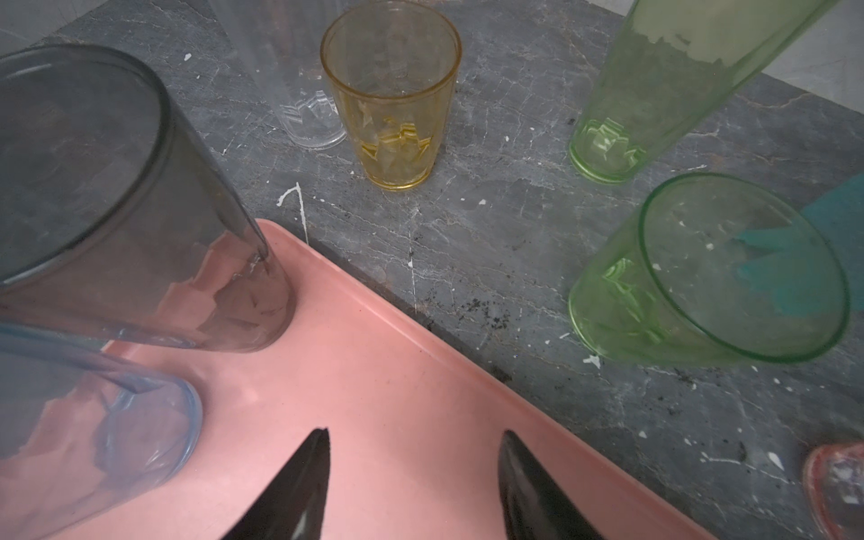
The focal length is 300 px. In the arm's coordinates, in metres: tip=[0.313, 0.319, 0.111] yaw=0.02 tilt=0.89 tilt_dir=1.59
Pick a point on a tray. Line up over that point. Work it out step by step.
Tray: at (355, 372)
Where the gripper would land: (408, 429)
Offset right in the picture ≈ -0.033 m
Offset up in the picture ≈ 0.032 m
Picture right, in the arm's axes = (cos(yaw), sin(yaw)) = (cos(0.02), sin(0.02)) = (1.000, 0.020)
Picture up, in the arm's axes = (-sin(yaw), cos(yaw)) = (-0.020, 1.000)
Move = offset right × picture right + offset up × picture up = -0.033 × (1.000, 0.020) + 0.032 × (-0.020, 1.000) = (-0.034, 0.031) m
New position = tip + move = (0.313, 0.319) + (-0.034, 0.031) = (0.279, 0.350) m
Length of the move = √((-0.034)² + 0.031²) = 0.046 m
Lined up before the move (within 0.02 m)? 0.046 ≥ 0.02, so no
